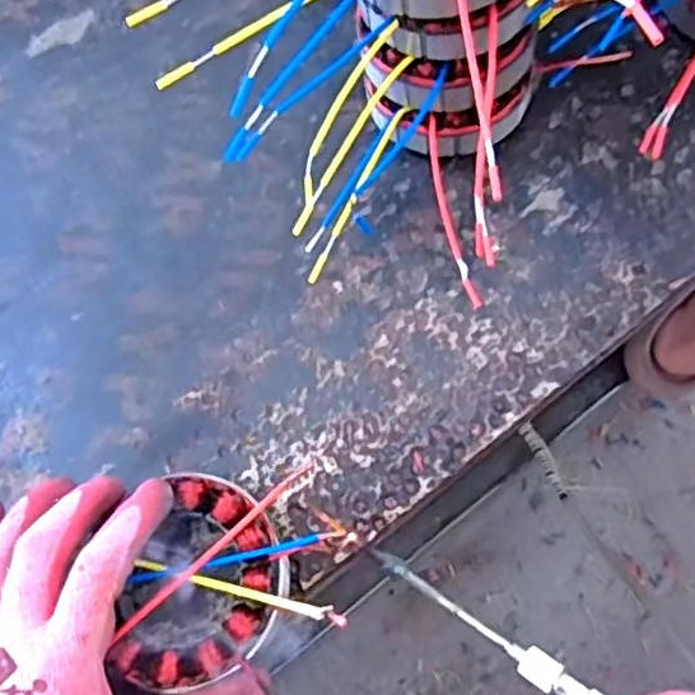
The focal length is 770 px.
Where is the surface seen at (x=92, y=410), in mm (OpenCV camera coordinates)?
(-128, 31, 384)

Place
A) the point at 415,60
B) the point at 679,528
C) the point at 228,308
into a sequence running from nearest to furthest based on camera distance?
the point at 415,60 < the point at 228,308 < the point at 679,528

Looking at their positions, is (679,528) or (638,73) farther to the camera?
(679,528)

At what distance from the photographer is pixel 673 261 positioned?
1.236ft

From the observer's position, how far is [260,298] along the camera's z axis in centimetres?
39.7

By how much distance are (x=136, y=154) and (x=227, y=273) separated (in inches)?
3.72

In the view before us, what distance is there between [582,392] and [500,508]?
0.196 m

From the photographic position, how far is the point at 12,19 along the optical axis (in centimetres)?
48.3

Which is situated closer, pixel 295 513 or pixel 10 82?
pixel 295 513

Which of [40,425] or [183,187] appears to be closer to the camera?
[40,425]

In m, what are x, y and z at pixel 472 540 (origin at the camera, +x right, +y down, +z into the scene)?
(0.143, 0.219, 0.872)

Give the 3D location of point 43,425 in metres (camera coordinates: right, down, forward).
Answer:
(-0.152, 0.039, 0.384)

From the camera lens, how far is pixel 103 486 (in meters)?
0.328

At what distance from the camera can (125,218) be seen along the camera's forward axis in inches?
16.58

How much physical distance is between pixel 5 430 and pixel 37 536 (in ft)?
0.328

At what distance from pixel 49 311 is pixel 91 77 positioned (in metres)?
0.151

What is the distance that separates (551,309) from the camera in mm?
376

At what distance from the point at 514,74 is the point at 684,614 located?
67.2cm

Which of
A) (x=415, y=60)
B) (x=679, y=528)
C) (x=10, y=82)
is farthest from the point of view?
(x=679, y=528)

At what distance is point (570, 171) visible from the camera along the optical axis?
0.401 m

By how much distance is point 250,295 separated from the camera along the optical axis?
398mm

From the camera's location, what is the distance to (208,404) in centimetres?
38.0

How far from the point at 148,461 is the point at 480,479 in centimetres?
45.3
